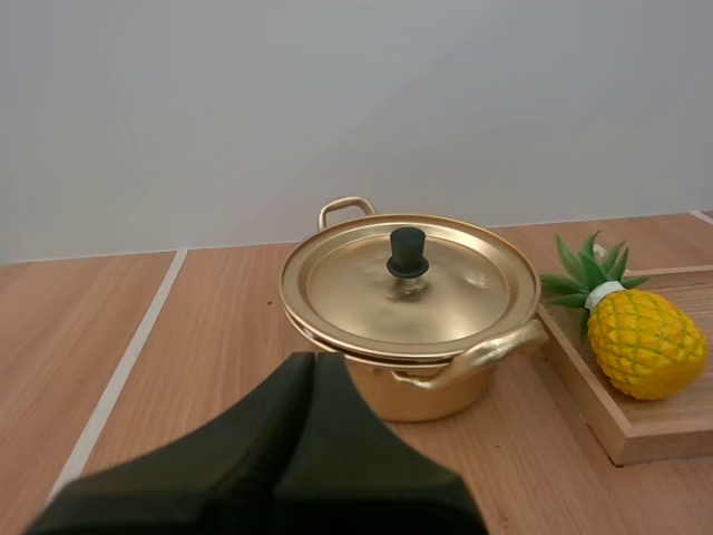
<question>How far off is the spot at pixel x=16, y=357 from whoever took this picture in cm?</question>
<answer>approximately 34.4cm</answer>
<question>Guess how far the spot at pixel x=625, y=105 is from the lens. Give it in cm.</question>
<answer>approximately 45.8cm</answer>
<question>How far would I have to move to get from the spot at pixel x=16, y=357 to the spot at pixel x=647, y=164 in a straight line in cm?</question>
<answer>approximately 65.1cm</answer>
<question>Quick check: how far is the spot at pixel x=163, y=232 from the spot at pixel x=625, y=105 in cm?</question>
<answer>approximately 51.7cm</answer>
